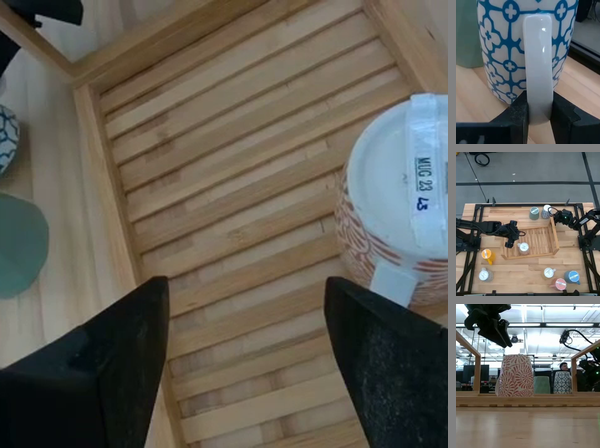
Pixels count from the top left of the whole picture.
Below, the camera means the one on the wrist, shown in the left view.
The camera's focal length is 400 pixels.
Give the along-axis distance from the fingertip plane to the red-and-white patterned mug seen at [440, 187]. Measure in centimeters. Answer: The red-and-white patterned mug seen at [440, 187] is 5.6 centimeters ahead.
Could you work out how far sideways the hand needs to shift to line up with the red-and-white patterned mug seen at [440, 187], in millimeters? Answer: My estimate is 76 millimeters right.
